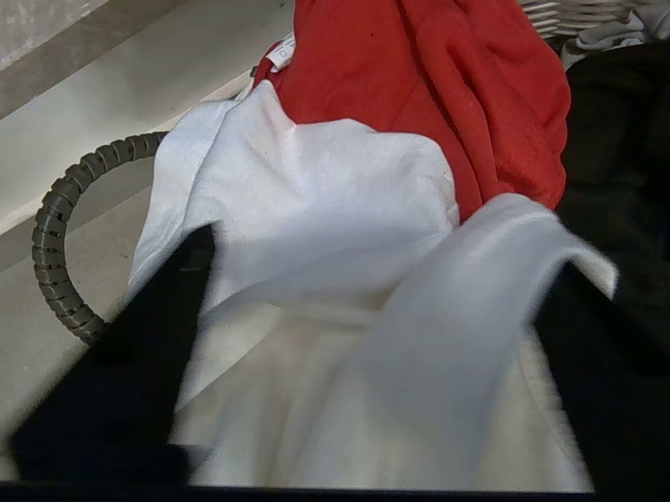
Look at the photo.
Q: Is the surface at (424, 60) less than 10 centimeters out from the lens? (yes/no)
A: No
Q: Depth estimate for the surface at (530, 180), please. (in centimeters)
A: 19.6
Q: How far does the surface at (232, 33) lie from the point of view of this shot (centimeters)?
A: 46.3
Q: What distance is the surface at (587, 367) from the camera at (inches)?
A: 3.5
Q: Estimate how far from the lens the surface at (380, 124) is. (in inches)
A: 7.7
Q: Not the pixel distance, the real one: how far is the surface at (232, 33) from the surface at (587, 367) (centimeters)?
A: 47.2
